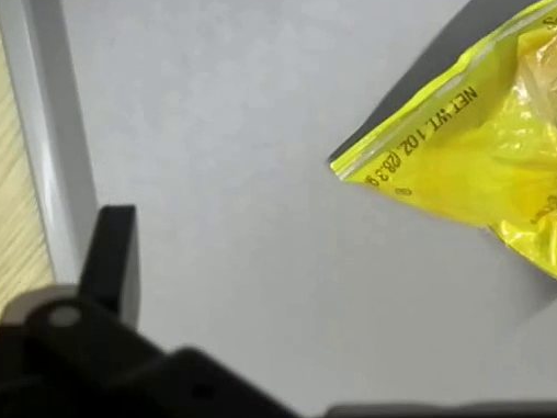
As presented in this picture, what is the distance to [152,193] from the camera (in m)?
0.32

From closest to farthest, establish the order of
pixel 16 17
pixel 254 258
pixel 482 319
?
pixel 16 17
pixel 254 258
pixel 482 319

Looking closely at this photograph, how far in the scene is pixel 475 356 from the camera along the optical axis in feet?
1.29

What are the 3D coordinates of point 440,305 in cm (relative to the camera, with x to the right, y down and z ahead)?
(7.2, 4.3, 37.4)

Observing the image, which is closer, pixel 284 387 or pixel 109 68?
pixel 109 68

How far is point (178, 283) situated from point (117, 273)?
21.5 centimetres

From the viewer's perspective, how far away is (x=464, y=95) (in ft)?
0.98

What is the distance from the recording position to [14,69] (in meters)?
0.28

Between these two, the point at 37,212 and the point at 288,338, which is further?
the point at 288,338

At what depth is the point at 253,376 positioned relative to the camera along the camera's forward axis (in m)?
0.37

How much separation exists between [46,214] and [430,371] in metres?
0.20

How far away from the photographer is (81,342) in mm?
110

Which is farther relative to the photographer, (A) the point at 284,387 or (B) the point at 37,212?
(A) the point at 284,387

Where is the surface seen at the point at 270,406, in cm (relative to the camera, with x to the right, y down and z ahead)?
(-0.1, 2.2, 9.3)

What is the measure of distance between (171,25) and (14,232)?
107 millimetres

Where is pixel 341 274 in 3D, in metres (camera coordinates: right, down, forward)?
(0.027, 0.028, 0.356)

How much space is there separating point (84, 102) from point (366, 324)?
6.40 inches

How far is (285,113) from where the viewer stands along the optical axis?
0.32 meters

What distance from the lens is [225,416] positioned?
0.09m

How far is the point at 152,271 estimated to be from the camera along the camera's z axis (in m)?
0.34

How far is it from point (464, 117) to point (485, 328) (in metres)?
0.13

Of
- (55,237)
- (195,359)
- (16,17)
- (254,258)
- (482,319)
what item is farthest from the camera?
(482,319)

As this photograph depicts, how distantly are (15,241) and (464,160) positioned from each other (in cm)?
17.9
